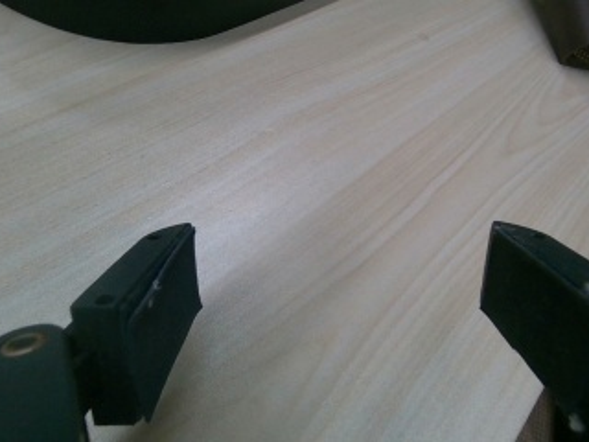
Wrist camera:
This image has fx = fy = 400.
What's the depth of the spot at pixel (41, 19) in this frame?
15.3 cm
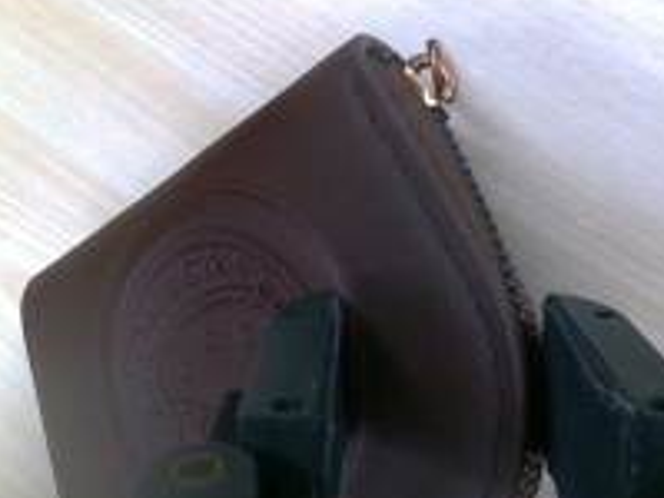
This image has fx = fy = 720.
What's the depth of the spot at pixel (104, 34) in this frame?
17.4 cm
